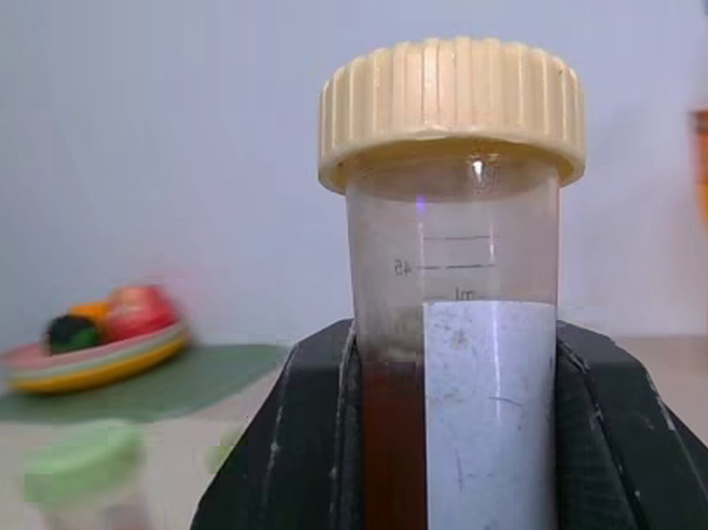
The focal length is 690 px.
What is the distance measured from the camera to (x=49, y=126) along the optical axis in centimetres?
84.3

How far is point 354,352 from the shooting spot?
86mm

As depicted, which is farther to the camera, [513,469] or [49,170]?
[49,170]

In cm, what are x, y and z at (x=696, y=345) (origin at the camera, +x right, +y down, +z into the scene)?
(25.4, 6.0, 49.8)

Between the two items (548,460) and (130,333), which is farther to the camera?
(130,333)

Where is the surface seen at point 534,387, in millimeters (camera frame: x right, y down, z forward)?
(20, 14, 75)

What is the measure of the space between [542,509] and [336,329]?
34 mm

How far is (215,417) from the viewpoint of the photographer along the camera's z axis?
1.859 ft

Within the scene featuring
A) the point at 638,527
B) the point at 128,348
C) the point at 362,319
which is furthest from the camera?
the point at 128,348

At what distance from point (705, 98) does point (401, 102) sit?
0.40 m

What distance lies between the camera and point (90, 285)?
877mm

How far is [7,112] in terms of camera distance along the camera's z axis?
2.854 feet

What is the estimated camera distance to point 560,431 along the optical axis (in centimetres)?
7.8

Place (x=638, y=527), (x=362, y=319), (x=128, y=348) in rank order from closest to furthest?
(x=638, y=527) → (x=362, y=319) → (x=128, y=348)

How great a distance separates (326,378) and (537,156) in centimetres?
3.5

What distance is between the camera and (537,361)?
76mm

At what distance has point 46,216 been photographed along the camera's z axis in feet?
2.89

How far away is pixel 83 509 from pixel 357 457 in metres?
0.15

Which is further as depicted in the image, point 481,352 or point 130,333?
point 130,333

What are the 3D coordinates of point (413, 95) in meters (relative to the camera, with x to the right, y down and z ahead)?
(0.006, -0.018, 0.075)

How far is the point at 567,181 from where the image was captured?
88 millimetres

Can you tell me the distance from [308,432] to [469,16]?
548 millimetres

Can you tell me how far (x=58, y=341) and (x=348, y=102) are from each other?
724 mm
